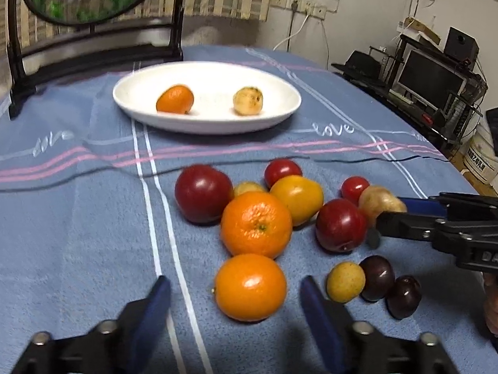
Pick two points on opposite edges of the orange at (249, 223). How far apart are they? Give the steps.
Real size ~ 4.3 cm
Opposite edges: (221, 221), (292, 226)
Apparent size = sqrt((292 - 221)**2 + (226 - 221)**2) = 71 px
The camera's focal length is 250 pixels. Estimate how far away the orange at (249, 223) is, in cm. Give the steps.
Distance from the camera = focal length * real size / apparent size = 250 * 4.3 / 71 = 15.1 cm
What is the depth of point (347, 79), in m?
1.12
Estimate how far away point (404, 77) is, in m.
1.09
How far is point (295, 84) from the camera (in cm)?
41.5
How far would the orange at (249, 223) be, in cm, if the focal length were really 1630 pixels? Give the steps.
Distance from the camera = focal length * real size / apparent size = 1630 * 4.3 / 71 = 98.7 cm
